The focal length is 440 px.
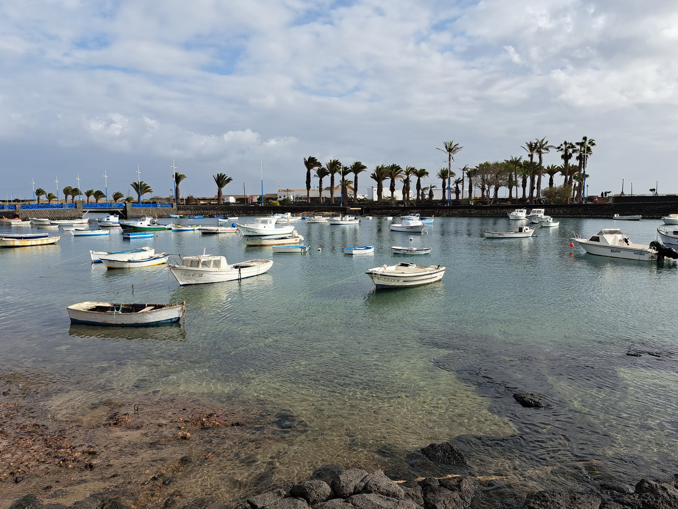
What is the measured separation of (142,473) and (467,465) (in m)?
7.76

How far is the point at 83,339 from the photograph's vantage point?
69.2 feet

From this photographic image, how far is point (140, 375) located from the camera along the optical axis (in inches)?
660

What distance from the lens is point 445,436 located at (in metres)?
12.2

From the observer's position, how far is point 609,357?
60.5 ft

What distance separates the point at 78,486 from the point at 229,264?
1430 inches

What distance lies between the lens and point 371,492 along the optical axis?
9.08 m

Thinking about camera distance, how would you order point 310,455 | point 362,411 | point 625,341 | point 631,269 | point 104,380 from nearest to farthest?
point 310,455, point 362,411, point 104,380, point 625,341, point 631,269

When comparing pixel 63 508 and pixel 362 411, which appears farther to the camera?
pixel 362 411

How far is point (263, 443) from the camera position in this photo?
11.8m

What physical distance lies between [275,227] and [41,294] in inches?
1566

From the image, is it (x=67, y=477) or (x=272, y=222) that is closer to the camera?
(x=67, y=477)

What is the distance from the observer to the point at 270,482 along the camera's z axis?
1011 cm

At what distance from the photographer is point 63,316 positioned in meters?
25.2

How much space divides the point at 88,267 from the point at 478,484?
1729 inches

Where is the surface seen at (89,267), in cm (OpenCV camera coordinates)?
(-2467, 131, 4367)

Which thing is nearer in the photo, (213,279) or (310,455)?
(310,455)

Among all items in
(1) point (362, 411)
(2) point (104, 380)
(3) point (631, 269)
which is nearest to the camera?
(1) point (362, 411)

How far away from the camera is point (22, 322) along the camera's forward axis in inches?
954

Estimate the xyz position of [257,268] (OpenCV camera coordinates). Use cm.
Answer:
(-685, 116, 3721)

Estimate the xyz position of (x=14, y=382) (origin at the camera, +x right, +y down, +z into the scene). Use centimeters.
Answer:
(-1178, 465, 1599)

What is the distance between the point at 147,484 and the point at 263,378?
6.71 metres

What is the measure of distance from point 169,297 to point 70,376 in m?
14.1
